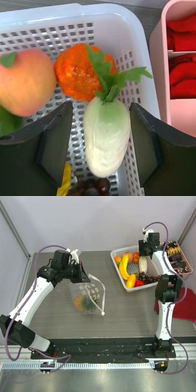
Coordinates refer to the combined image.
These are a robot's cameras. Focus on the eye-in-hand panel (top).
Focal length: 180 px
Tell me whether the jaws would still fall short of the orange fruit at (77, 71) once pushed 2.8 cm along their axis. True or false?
True.
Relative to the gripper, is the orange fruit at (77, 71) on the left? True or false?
True.
